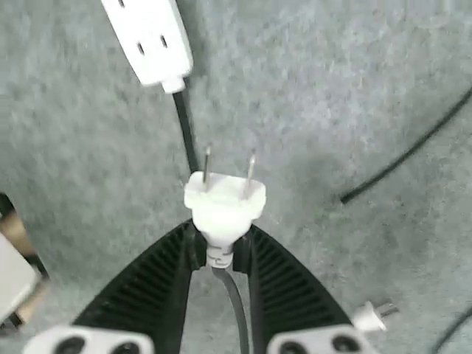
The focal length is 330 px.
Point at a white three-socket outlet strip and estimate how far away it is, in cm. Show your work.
Position in the image: (147, 37)
Edges: (124, 52), (183, 27)
Apparent size = √((183 - 124)² + (52 - 27)²) = 64 px
Real size ≈ 3.2 cm
Distance from the camera = focal length · real size / apparent size = 330 · 3.2 / 64 = 16.5 cm
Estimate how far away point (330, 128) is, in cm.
19.9
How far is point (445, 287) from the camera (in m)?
0.254
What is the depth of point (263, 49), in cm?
17.9
